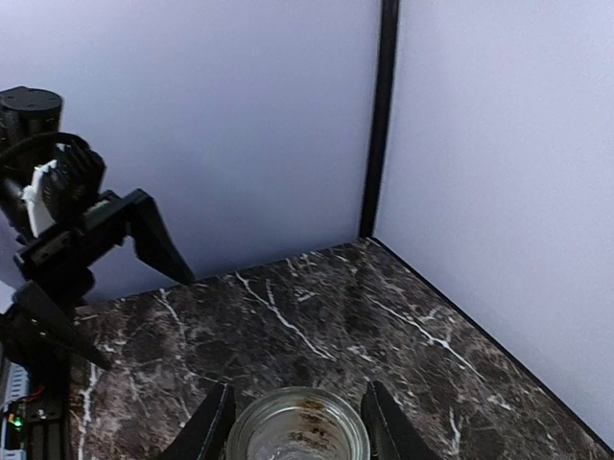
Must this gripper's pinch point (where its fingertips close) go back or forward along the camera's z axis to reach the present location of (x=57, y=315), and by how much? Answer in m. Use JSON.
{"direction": "forward", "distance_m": 0.075}

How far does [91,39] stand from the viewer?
39.6cm

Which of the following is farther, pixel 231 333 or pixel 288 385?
pixel 231 333

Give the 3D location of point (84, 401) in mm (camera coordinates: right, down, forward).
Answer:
(-323, 258, 380)

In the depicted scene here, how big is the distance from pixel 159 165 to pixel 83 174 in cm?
43.7

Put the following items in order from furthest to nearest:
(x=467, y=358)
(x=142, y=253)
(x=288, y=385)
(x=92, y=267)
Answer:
(x=92, y=267), (x=467, y=358), (x=288, y=385), (x=142, y=253)

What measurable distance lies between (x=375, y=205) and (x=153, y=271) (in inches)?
21.83

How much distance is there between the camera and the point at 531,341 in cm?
46.4

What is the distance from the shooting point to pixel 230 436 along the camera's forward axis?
8.1 cm

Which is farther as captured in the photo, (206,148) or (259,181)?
(259,181)

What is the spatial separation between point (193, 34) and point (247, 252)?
47.6 cm

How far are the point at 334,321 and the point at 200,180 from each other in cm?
36.6

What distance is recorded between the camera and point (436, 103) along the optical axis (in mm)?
580

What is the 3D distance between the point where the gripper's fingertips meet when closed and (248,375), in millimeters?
412

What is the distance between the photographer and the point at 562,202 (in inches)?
15.35

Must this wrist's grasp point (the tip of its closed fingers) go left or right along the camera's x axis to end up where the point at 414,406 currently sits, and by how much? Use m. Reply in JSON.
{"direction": "right", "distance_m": 0.171}

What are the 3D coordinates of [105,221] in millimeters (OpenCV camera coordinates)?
(-146, -7, 221)

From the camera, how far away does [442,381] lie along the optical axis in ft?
1.475

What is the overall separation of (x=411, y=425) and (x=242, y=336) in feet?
1.629

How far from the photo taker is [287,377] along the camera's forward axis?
1.527 ft

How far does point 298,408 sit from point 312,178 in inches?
26.18

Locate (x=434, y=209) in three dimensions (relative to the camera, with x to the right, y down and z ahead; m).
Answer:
(0.286, -0.045, 0.649)

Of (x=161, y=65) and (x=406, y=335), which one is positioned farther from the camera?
(x=406, y=335)

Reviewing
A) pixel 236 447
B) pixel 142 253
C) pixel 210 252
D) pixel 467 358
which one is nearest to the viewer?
pixel 236 447

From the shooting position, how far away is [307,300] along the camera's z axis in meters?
0.616

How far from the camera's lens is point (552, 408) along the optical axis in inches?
14.71

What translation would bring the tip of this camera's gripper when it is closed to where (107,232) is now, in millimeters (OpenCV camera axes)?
(-151, -51, 137)
